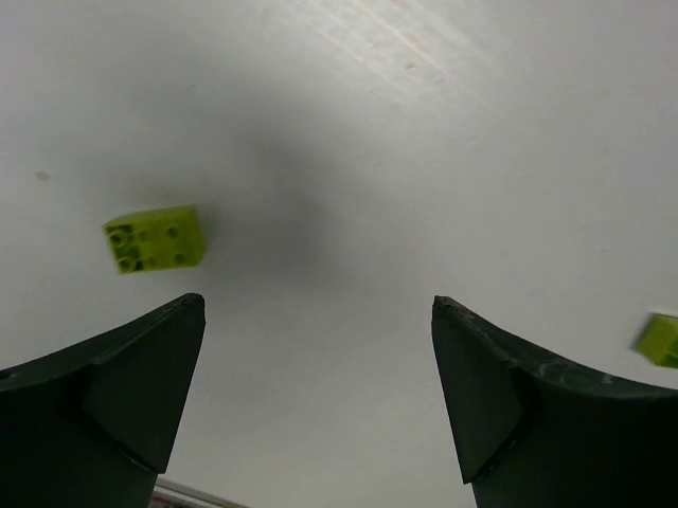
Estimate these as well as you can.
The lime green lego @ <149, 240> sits 5.2 inches from the gripper's fingertips.
